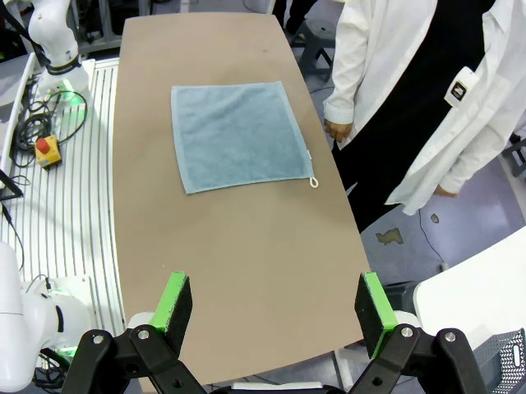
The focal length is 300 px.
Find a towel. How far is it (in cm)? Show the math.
Pixel: (237, 134)
Edge pixels: (174, 141), (300, 131)
Apparent size = sqrt((300 - 174)**2 + (141 - 131)**2) = 126 px
Physical size ~ 35.1 cm
Depth = focal length * physical size / apparent size = 300 * 35.1 / 126 = 83.6 cm
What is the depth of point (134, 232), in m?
0.628
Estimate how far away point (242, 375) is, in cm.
56.4
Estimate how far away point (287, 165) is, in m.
0.782
